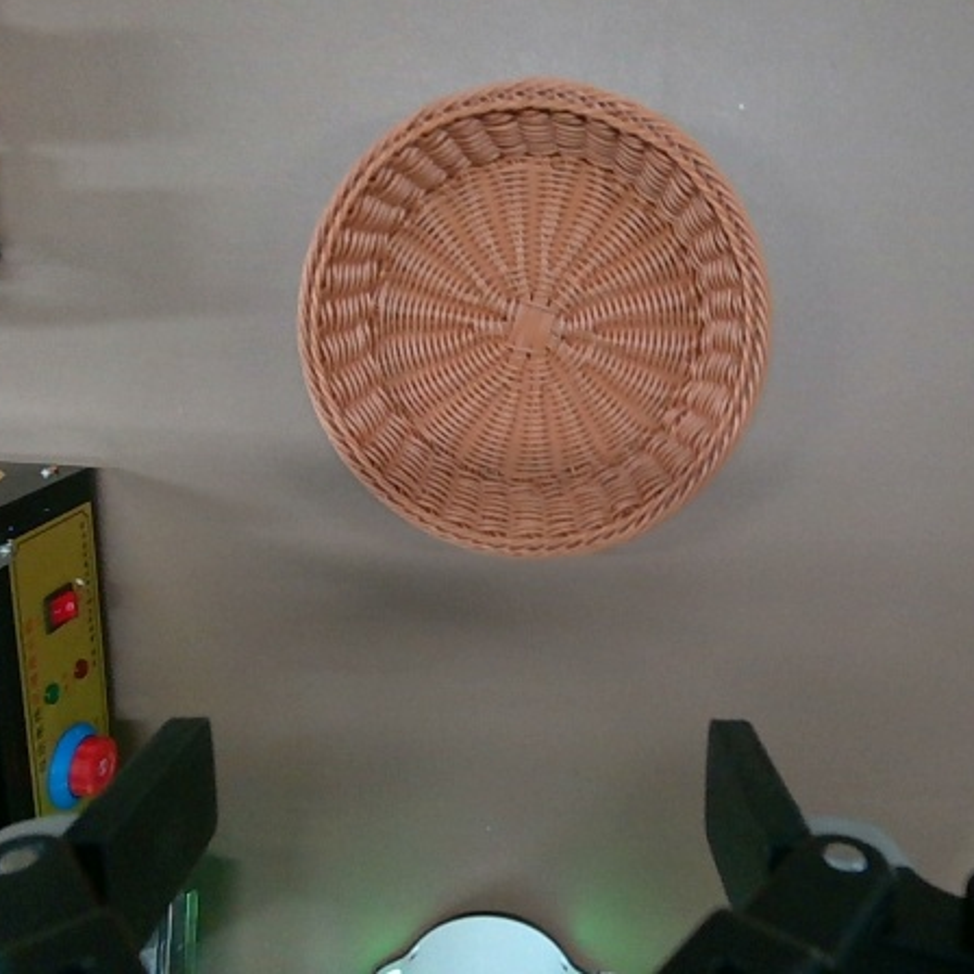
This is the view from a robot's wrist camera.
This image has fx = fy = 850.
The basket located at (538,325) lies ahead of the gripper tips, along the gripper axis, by 42.0 centimetres.
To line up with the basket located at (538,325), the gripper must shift right.
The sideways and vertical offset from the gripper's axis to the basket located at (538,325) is 2.0 centimetres right and 7.7 centimetres up.
